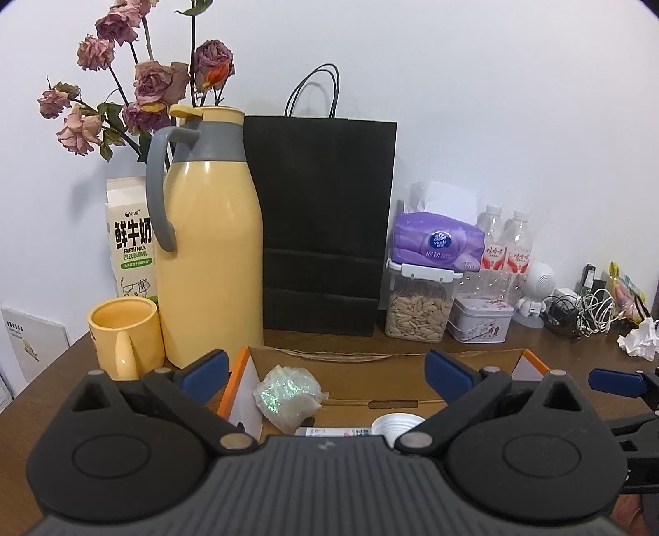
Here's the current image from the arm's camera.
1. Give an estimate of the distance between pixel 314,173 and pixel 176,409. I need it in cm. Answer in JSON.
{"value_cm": 39.4}
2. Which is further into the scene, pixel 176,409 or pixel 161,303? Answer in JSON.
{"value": "pixel 161,303"}
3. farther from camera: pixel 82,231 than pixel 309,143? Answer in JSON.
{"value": true}
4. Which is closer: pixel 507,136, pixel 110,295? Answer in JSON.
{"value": "pixel 507,136"}
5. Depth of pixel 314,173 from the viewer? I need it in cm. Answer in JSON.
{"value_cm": 41.9}
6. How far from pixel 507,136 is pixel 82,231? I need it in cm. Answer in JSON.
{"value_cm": 94.0}
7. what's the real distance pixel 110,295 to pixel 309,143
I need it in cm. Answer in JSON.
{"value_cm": 56.7}
